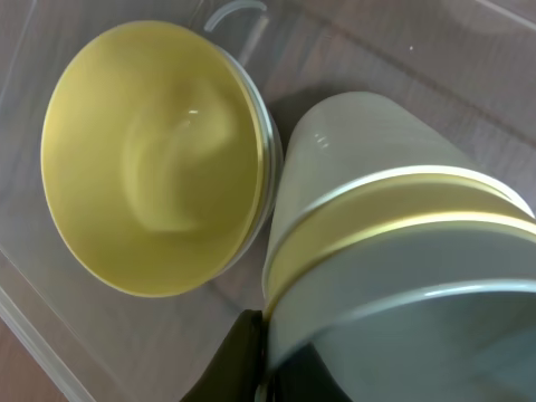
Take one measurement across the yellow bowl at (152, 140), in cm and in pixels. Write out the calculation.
Physical span ≈ 12.3 cm
Edge pixels: (152, 21), (152, 296)
Apparent span = 296 - 21 = 275 px
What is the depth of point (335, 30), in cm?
18.3
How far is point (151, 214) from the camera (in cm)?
21.3
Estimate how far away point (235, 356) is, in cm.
7.0
